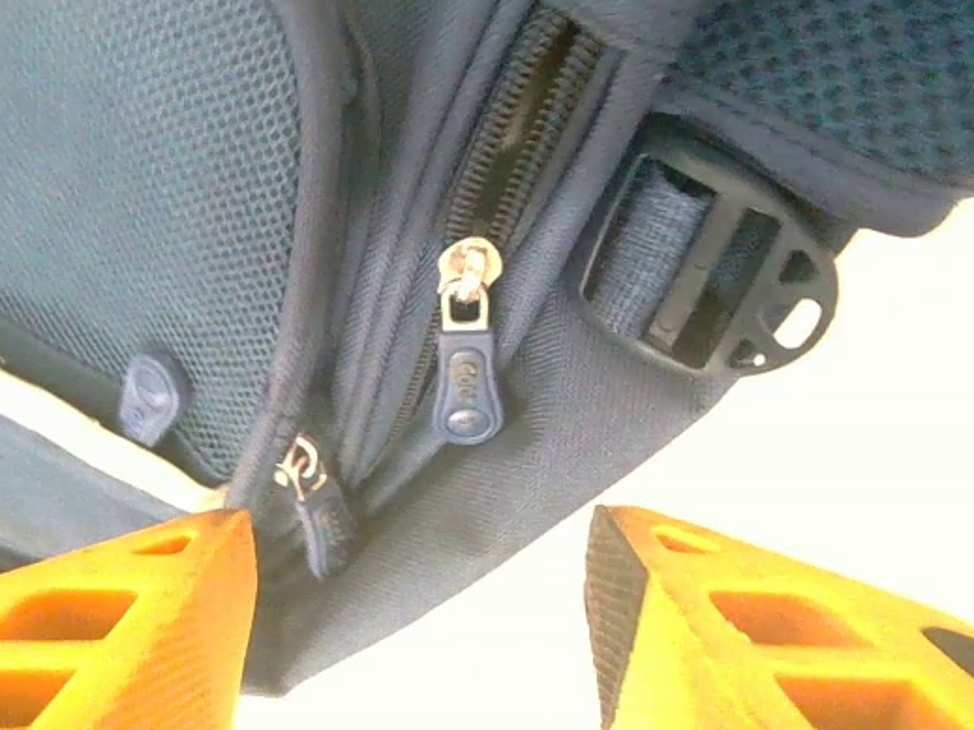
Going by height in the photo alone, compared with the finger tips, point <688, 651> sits lower.
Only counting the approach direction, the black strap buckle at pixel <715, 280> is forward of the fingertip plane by 0.027 m.
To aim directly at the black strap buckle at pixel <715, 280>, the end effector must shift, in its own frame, up.
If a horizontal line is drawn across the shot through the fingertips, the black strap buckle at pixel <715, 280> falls above it.
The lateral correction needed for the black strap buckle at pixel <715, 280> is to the right.
